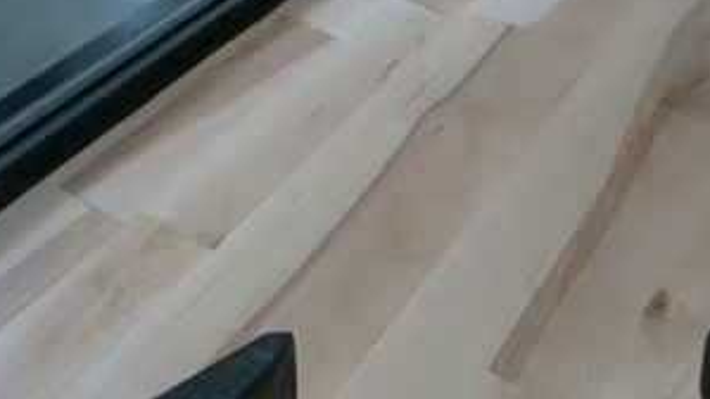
- camera-to-surface at (511, 324) distance: 31.7 cm
- camera-to-surface at (27, 115) distance: 39.8 cm
- camera-to-surface at (490, 371) distance: 30.2 cm
- camera-to-surface at (561, 369) distance: 30.1 cm
